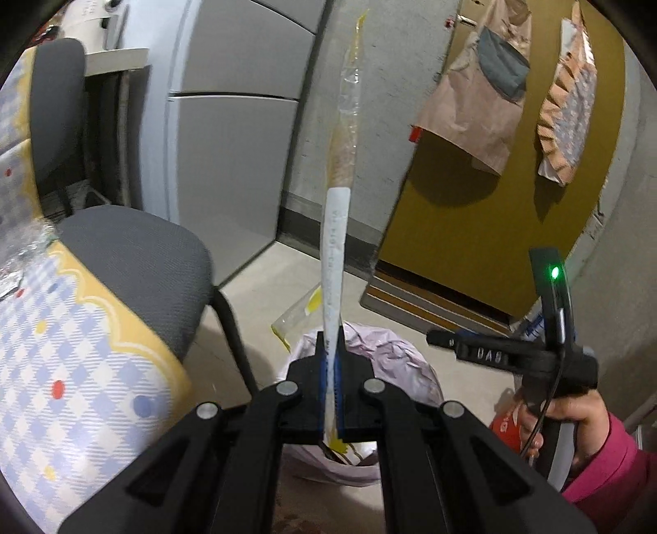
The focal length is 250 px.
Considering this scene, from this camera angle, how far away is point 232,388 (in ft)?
1.856

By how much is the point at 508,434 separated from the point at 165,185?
110.1 centimetres

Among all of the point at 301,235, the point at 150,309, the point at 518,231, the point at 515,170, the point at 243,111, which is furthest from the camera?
the point at 301,235

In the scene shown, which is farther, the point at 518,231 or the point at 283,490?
the point at 518,231

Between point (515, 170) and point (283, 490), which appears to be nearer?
point (283, 490)

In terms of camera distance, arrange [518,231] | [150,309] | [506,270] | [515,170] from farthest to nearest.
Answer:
[506,270] → [518,231] → [515,170] → [150,309]

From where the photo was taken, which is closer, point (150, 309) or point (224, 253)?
point (150, 309)

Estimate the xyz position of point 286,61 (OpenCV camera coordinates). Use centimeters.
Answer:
(-12.3, -63.3, 53.8)

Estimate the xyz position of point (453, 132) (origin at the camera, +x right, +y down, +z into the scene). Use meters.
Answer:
(0.325, -0.374, 0.520)

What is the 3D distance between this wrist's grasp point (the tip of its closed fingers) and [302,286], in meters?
0.793

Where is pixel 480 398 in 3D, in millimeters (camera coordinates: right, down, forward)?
(522, 417, 677)

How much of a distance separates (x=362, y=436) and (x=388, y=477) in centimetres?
2.1

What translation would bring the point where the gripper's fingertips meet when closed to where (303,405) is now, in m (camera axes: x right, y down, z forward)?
(-0.007, 0.006, -0.057)

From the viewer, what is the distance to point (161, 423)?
0.403 feet

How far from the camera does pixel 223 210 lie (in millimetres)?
664

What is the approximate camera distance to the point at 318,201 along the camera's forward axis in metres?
1.007

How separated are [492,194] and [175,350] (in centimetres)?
91.1

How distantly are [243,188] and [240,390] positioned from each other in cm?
56.8

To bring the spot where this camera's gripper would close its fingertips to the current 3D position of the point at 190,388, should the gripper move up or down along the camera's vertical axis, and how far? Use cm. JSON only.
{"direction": "down", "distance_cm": 4.7}

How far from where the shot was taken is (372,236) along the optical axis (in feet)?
3.283

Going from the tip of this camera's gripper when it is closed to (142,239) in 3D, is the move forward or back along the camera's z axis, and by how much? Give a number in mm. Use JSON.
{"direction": "forward", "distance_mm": 80}

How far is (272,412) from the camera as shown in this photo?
6.5 centimetres

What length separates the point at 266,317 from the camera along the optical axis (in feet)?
2.533

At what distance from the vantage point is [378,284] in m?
1.010

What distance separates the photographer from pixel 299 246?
3.642 feet

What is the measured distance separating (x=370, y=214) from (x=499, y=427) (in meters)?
0.888

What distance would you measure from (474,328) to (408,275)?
0.376m
